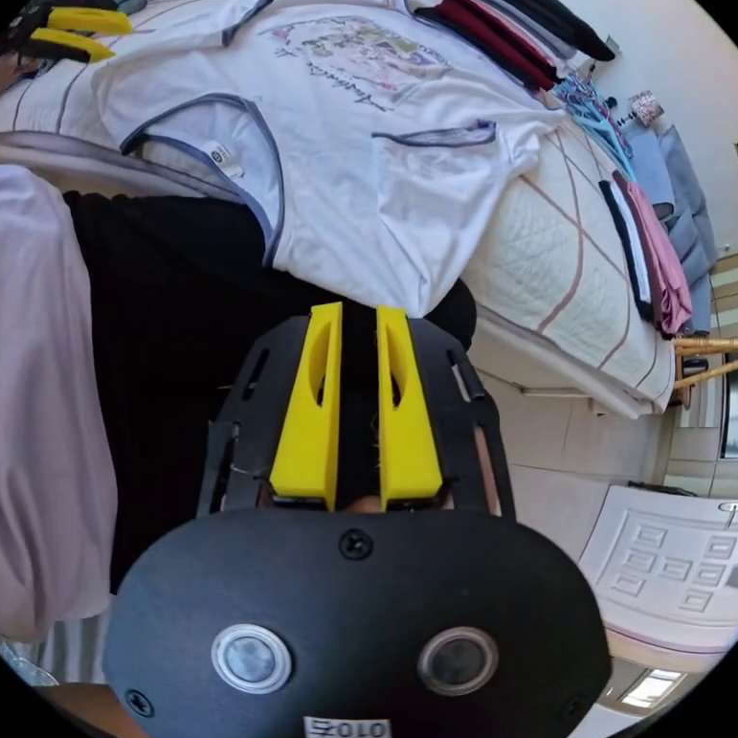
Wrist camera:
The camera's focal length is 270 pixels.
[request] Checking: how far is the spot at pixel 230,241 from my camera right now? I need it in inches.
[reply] Roughly 7.3 in
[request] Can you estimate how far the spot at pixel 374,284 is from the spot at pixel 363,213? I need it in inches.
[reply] Roughly 2.5 in
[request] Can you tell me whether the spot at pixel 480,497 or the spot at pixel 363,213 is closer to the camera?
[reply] The spot at pixel 480,497
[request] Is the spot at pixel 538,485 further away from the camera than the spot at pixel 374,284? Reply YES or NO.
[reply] YES
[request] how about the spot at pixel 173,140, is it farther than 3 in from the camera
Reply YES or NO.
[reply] YES
